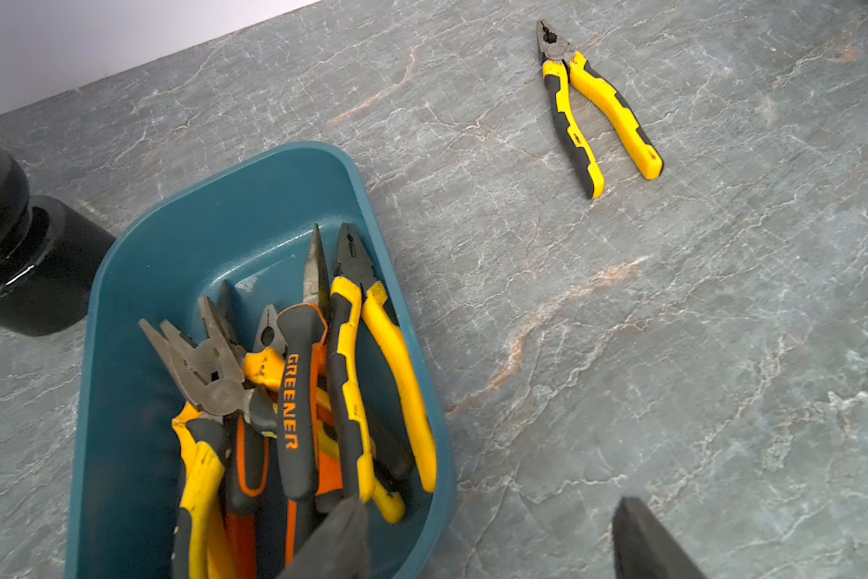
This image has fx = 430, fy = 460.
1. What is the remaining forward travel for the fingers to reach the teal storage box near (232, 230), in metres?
0.216 metres
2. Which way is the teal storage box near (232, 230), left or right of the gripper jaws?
Left
